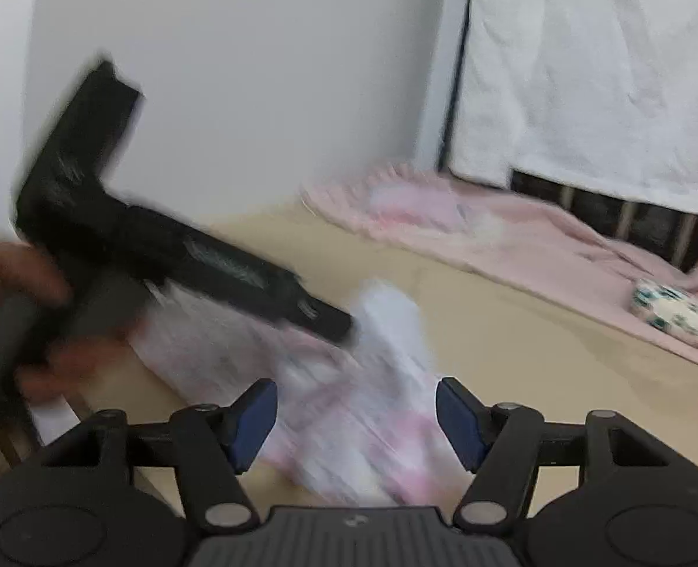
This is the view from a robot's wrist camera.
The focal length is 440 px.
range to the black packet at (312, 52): Not in this picture
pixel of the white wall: (183, 31)
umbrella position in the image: Not in view
